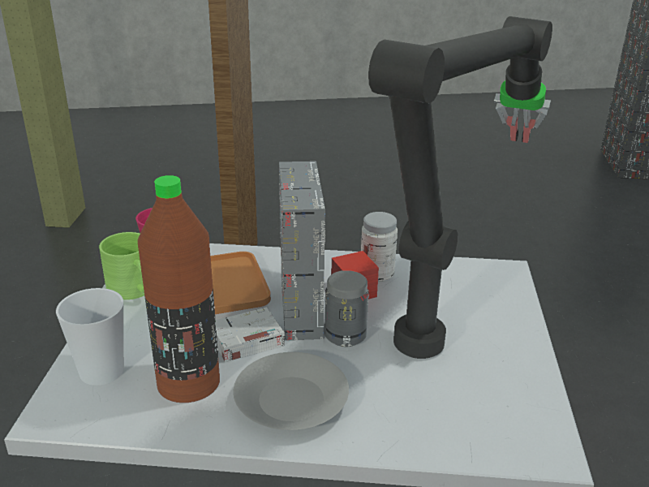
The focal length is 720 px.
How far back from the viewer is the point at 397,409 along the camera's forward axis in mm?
971

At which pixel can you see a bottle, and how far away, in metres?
(179, 296), 0.892 metres

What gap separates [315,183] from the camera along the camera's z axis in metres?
1.06

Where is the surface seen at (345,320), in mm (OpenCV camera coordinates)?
(30, 113, 1056)

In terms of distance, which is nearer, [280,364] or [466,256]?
[280,364]

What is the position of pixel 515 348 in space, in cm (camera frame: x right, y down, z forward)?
(28.9, 15.9, 108.9)

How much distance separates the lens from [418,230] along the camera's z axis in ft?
3.13

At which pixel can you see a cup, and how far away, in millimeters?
(96, 338), 957 millimeters

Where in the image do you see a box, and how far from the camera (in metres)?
[248,334], 1.066 metres

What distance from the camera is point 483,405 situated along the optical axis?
0.98 meters

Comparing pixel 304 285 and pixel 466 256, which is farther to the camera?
pixel 466 256

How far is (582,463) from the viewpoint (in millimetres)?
892

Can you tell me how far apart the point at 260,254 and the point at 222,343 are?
0.993 ft

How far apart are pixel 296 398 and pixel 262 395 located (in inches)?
1.85

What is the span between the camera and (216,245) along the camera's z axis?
1347 millimetres

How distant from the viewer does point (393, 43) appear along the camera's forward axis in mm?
771

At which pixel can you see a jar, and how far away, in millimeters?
(345, 308), 1046 millimeters

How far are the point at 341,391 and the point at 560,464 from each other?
0.959 ft

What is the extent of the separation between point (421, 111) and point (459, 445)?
425mm

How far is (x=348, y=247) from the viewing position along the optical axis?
2.97 meters

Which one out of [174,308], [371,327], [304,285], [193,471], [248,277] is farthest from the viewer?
[193,471]
